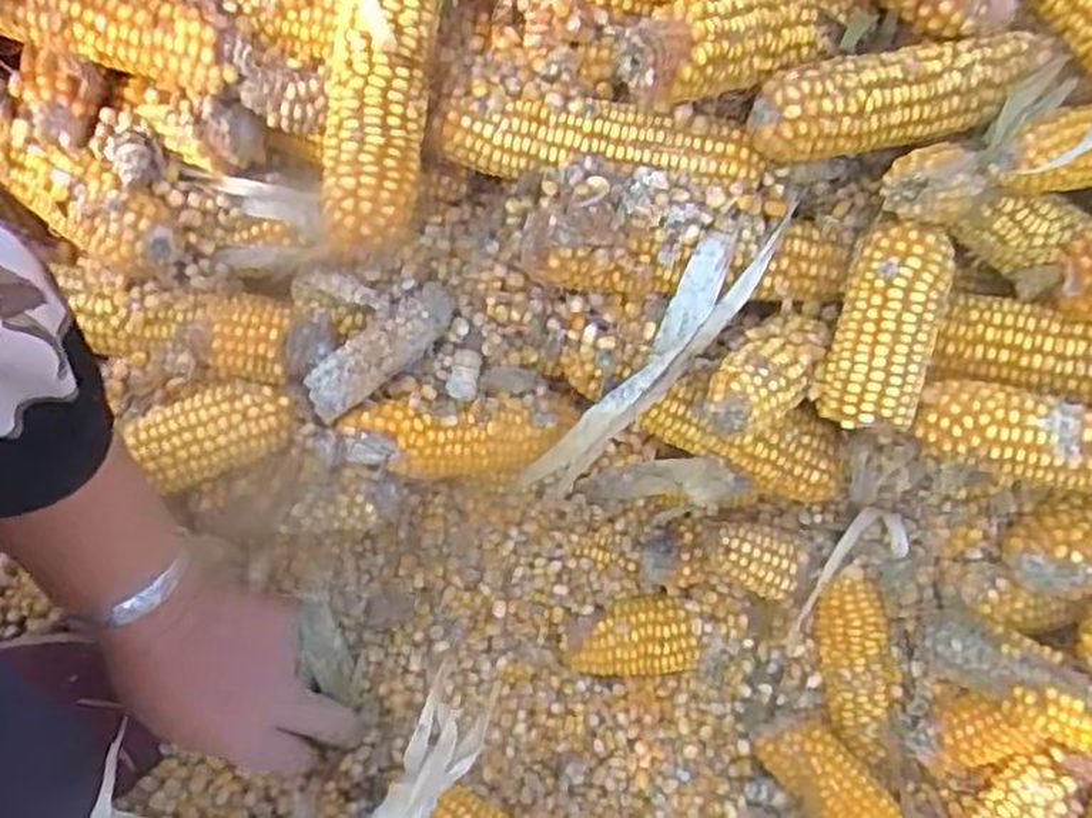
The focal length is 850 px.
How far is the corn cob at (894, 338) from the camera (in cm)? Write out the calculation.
Edge pixels: (914, 221), (863, 428)
Actual size ≈ 11.1 cm
Apparent size = sqrt((914 - 863)^2 + (428 - 221)^2) = 213 px
Distance from the camera = focal length * actual size / apparent size = 850 * 11.1 / 213 = 44.3 cm
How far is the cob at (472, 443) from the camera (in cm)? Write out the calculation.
Edge pixels: (335, 425), (575, 422)
Actual size ≈ 13.8 cm
Apparent size = sqrt((575 - 335)^2 + (425 - 422)^2) = 240 px
Distance from the camera = focal length * actual size / apparent size = 850 * 13.8 / 240 = 48.9 cm
